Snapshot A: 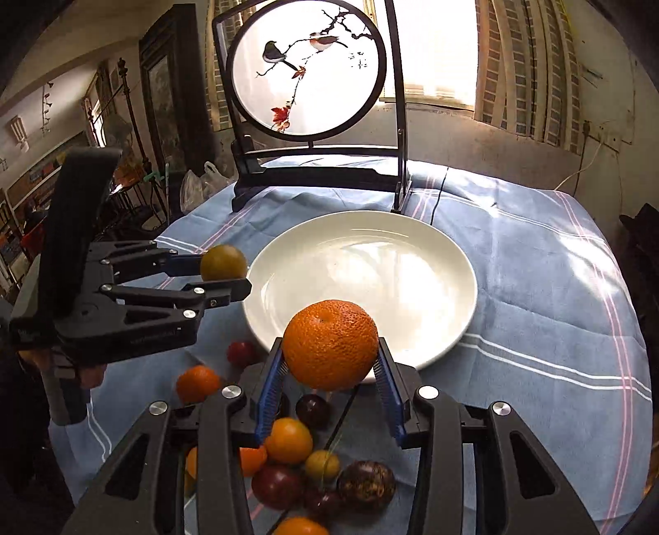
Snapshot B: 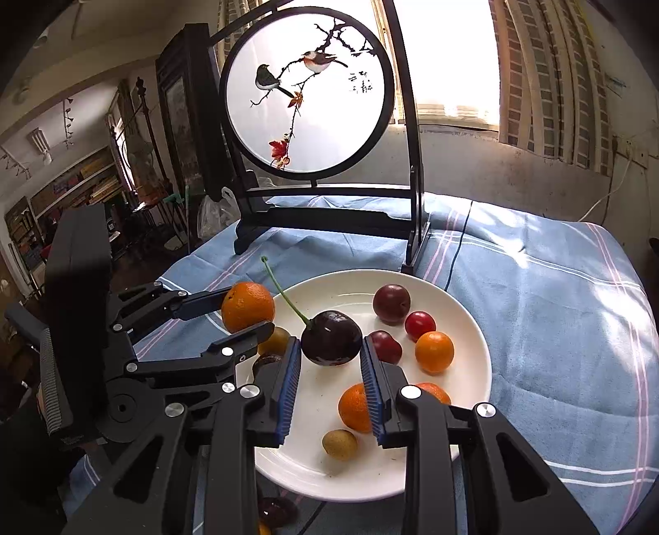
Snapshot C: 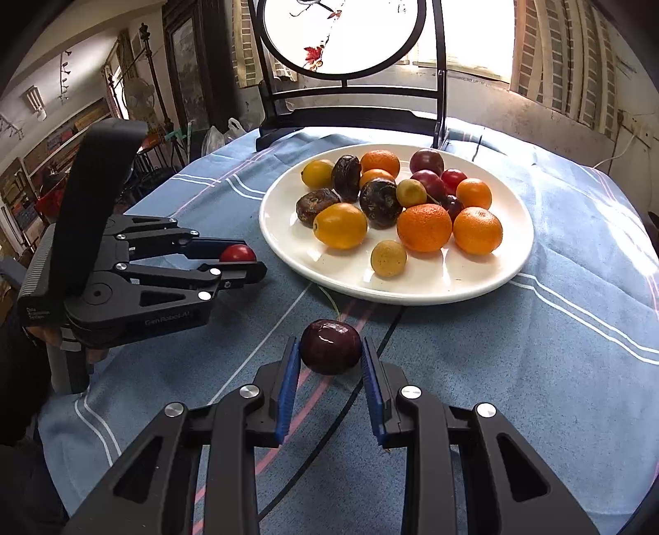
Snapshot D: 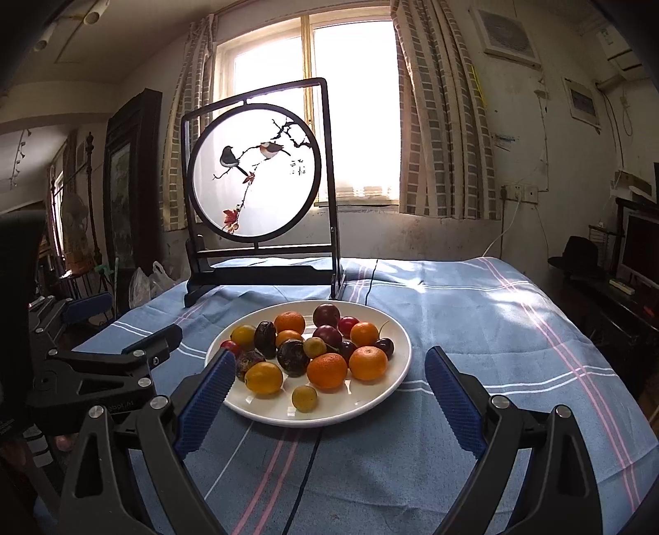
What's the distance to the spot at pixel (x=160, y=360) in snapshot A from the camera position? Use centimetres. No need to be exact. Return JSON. {"answer_cm": 24}
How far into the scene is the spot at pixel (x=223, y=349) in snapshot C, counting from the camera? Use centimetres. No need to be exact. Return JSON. {"answer_cm": 17}
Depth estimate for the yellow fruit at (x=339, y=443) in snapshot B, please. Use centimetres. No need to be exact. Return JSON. {"answer_cm": 16}
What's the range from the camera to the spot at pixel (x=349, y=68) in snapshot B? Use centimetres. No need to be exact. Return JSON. {"answer_cm": 25}
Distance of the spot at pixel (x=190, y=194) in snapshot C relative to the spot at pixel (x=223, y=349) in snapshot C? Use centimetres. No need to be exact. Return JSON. {"answer_cm": 31}
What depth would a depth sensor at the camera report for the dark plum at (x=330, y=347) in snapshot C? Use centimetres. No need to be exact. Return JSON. {"answer_cm": 12}
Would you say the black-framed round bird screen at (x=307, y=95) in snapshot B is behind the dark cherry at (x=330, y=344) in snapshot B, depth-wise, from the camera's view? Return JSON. {"answer": true}
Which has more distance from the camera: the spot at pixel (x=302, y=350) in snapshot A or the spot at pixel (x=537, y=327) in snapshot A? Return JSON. {"answer": "spot at pixel (x=537, y=327) in snapshot A"}
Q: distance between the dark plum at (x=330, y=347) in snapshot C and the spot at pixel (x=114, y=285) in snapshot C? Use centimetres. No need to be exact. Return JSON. {"answer_cm": 12}
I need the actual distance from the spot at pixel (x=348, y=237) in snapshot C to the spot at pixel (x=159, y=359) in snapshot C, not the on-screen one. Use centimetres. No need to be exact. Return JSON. {"answer_cm": 18}
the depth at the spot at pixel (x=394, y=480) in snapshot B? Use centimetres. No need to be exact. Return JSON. {"answer_cm": 13}
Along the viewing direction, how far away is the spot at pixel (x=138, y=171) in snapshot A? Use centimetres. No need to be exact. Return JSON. {"answer_cm": 173}
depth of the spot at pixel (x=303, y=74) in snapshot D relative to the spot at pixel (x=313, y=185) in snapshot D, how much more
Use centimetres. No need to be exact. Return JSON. {"answer_cm": 49}
